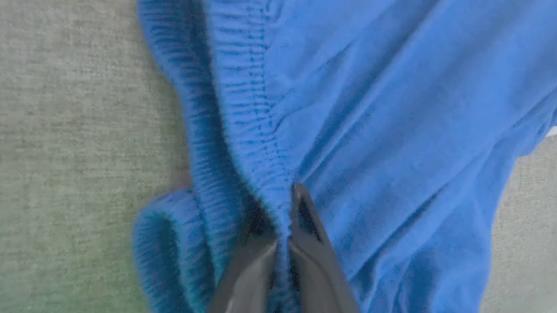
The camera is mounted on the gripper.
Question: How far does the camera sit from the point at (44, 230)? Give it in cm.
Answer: 8.7 centimeters.

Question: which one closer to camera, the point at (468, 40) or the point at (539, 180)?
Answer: The point at (468, 40).

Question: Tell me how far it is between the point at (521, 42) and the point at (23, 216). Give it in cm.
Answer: 20.7 centimeters.

